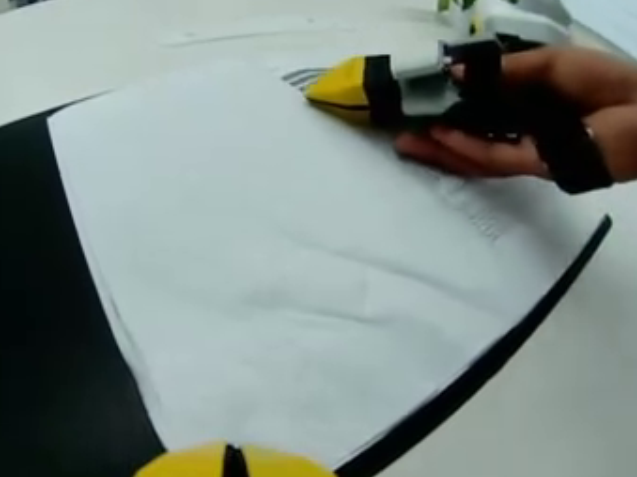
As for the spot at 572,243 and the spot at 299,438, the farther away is the spot at 572,243.
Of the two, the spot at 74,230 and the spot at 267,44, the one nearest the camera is the spot at 74,230.
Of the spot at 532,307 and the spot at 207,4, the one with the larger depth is the spot at 207,4.
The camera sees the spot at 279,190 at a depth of 0.210 m.
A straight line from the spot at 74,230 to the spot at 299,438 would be 0.145 m long.
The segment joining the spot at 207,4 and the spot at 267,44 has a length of 0.255 m.
